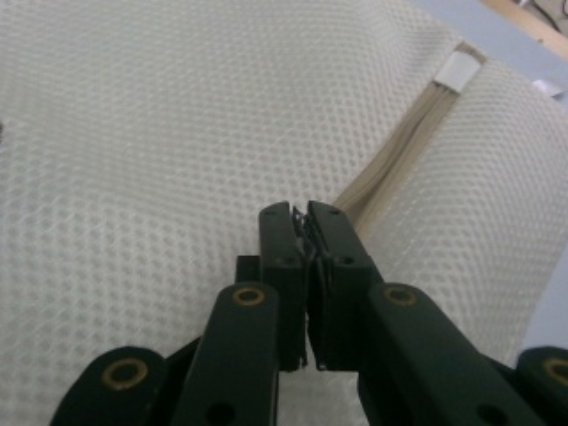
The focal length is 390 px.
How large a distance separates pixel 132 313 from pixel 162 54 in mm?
101

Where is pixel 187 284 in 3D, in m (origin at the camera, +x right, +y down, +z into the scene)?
(-0.025, 0.018, 0.098)

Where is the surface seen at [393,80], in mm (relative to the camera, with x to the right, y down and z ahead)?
(45, -55, 164)

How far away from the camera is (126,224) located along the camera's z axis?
0.362 feet

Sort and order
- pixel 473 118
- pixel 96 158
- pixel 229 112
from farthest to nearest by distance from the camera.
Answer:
pixel 473 118
pixel 229 112
pixel 96 158

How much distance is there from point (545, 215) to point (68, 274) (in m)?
0.164

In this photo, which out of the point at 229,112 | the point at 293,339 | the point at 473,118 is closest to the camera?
the point at 293,339

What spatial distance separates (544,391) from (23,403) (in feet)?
0.342

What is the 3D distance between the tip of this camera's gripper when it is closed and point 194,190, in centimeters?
3.7

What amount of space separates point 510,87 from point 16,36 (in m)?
0.200

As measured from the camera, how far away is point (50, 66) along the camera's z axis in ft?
0.432

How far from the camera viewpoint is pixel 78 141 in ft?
0.395

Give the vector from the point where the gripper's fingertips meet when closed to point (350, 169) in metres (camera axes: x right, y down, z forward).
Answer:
(0.020, -0.022, 0.027)

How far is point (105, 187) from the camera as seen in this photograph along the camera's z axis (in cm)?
11.4

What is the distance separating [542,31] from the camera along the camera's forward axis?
25.2cm

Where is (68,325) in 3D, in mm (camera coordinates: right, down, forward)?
(-55, 29, 95)

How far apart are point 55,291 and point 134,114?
0.065 m

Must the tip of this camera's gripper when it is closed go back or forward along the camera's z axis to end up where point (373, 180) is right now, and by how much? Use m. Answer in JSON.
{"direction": "forward", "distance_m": 0.029}

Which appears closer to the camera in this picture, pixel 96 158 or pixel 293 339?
pixel 293 339

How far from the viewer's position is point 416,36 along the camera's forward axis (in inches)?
7.10

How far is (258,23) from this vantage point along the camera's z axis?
0.162 m

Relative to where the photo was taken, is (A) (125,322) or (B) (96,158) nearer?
(A) (125,322)

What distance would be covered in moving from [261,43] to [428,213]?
0.310 feet

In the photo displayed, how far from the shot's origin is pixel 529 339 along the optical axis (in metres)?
0.133

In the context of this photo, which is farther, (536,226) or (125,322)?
(536,226)

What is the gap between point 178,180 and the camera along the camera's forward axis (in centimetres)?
12.3

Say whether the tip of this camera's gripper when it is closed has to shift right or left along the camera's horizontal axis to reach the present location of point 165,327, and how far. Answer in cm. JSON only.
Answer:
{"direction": "left", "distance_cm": 3.0}
